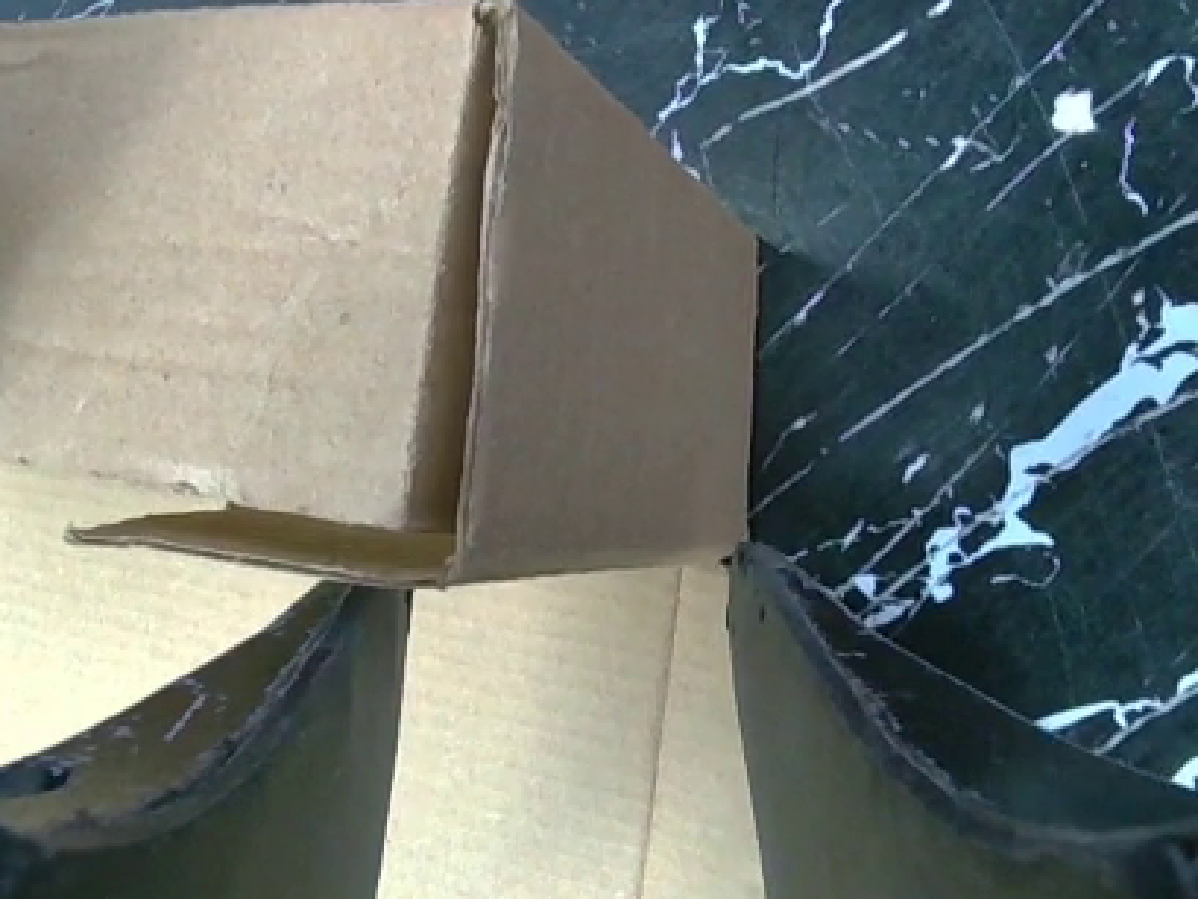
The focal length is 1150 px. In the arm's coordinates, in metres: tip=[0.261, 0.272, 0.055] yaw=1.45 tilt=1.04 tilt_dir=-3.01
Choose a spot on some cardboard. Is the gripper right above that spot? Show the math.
Cardboard: at (350, 270)
Going straight down, the gripper lands at: (676, 573)
Gap right in the image ≈ 0.000 m
Gap up in the image ≈ 0.029 m
Image right, in the arm's axes = (cos(yaw), sin(yaw)) = (cos(1.45), sin(1.45)) = (0.121, 0.993)
Image up, in the arm's axes = (-sin(yaw), cos(yaw)) = (-0.993, 0.121)
Move = gap right × image right + gap up × image up = 0.000 × (0.121, 0.993) + 0.029 × (-0.993, 0.121) = (-0.029, 0.004) m
Goal = tip + move = (0.261, 0.272) + (-0.029, 0.004) = (0.232, 0.276) m
Length of the move = √((-0.029)² + 0.004²) = 0.029 m
Lined up (within 0.02 m)? 0.029 ≥ 0.02, so no
